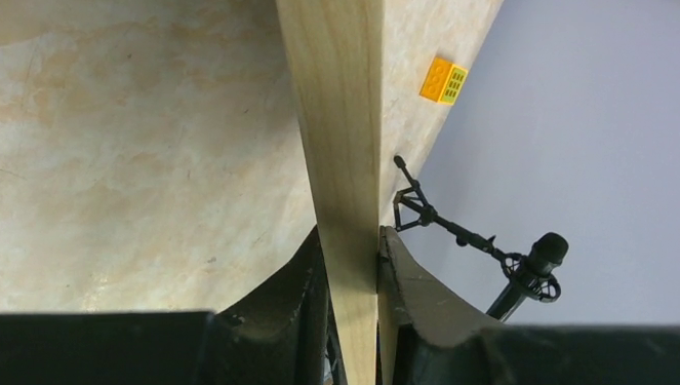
hey which is further back, the spot at pixel (191, 133) or the spot at pixel (592, 65)
Options: the spot at pixel (191, 133) | the spot at pixel (592, 65)
Answer: the spot at pixel (592, 65)
hey which is further back, the spot at pixel (25, 168) or the spot at pixel (535, 59)
Options: the spot at pixel (25, 168) | the spot at pixel (535, 59)
Answer: the spot at pixel (535, 59)
hey which is further back, the spot at pixel (160, 23) or the spot at pixel (230, 107)
Options: the spot at pixel (160, 23) | the spot at pixel (230, 107)
Answer: the spot at pixel (230, 107)
If I'm looking through this camera, how far away is the spot at pixel (371, 186)?
Options: 7.4 inches | 4.2 inches | 22.7 inches | 12.9 inches
Answer: 4.2 inches
Distance between the spot at pixel (25, 168) and the spot at pixel (371, 186) please
Options: 2.1 inches | 4.4 inches | 19.3 inches | 9.2 inches
Answer: 9.2 inches
What distance is there between the spot at pixel (230, 107) and the spot at pixel (191, 133)?
Options: 3.3 inches | 7.0 inches | 1.6 inches | 14.7 inches
Answer: 1.6 inches
